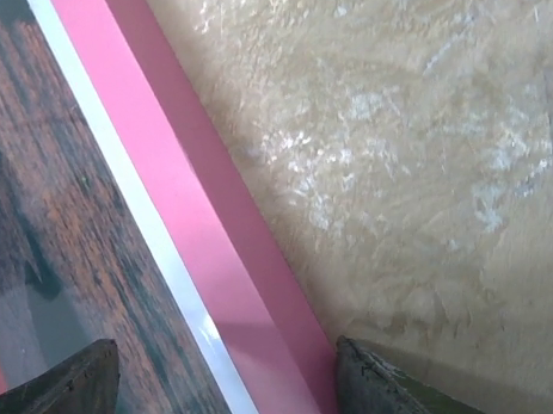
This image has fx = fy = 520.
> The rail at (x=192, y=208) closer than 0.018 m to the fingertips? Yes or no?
no
